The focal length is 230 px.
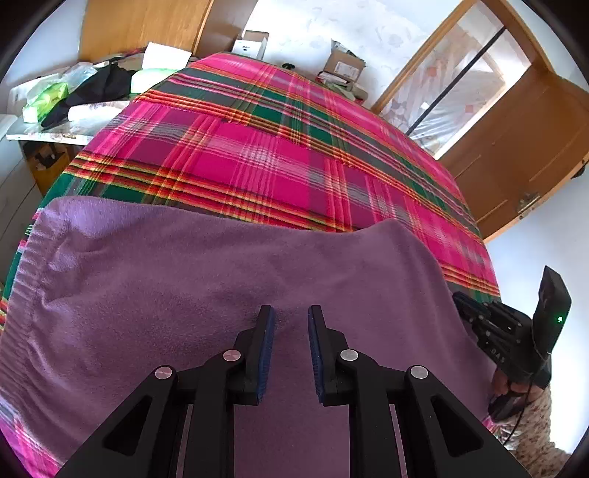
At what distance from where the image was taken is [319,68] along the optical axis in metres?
1.016

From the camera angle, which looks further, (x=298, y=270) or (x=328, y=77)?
(x=328, y=77)

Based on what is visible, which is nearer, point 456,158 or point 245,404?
point 245,404

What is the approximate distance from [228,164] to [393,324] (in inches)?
7.65

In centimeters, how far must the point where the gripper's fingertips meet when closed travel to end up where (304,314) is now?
1.0

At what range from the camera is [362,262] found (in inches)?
6.73

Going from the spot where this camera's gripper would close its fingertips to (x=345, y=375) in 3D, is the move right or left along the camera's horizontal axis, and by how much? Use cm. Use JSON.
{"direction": "right", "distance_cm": 1.9}

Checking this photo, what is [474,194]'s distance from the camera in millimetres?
1090

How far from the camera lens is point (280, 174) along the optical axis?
0.679 ft

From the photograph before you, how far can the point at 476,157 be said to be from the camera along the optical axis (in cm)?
113.5

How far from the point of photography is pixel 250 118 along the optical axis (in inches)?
9.12

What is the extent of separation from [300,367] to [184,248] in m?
0.099

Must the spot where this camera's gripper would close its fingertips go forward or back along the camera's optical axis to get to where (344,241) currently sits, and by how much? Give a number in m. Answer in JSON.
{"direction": "forward", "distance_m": 0.041}

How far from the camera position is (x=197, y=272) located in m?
0.119

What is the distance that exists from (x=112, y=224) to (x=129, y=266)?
29 mm

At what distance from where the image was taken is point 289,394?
11.3 centimetres

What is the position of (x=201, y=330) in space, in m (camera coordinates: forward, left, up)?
(0.106, 0.048, -0.040)

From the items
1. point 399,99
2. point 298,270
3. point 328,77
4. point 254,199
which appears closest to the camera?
point 298,270

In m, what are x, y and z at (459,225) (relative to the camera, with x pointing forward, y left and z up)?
(0.380, -0.348, 0.058)

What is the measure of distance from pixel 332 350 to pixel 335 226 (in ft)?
0.455

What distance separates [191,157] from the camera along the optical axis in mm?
172

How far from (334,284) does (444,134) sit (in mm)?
2058

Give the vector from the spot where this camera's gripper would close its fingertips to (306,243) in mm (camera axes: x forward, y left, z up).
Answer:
(28, -9, 41)

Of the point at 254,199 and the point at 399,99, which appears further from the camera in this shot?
the point at 399,99

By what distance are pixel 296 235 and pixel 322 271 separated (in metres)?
0.031

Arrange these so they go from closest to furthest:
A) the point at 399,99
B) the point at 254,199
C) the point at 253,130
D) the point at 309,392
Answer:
the point at 309,392, the point at 254,199, the point at 253,130, the point at 399,99

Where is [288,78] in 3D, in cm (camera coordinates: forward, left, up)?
(36.5, 1.0, 36.0)
